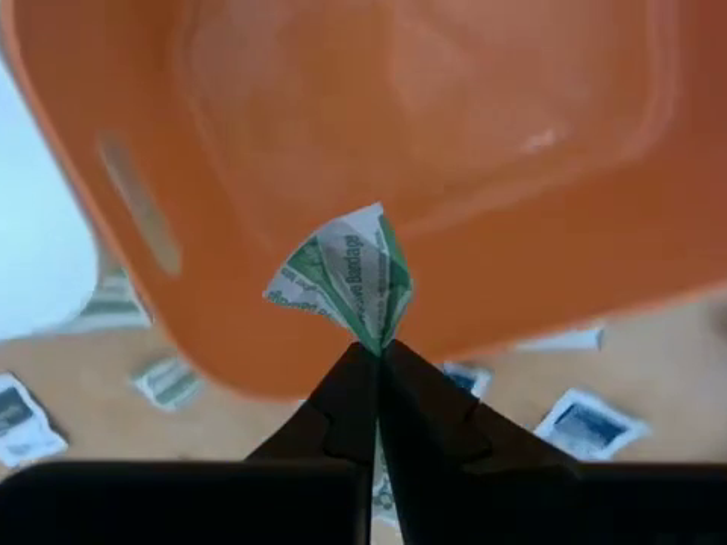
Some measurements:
[request] Identify the one closer to the camera: the surface at x=170, y=285 or the surface at x=526, y=158. Answer in a sentence.
[reply] Between the surface at x=170, y=285 and the surface at x=526, y=158, the one closer to the camera is the surface at x=170, y=285.
[request] Depth of the surface at x=146, y=28 from the viewer? Answer in a sentence.
[reply] The surface at x=146, y=28 is at a depth of 6.6 inches.
[request] How far from the camera would you say the surface at x=43, y=226 is? Answer in a sentence.
[reply] The distance from the camera to the surface at x=43, y=226 is 5.8 inches.
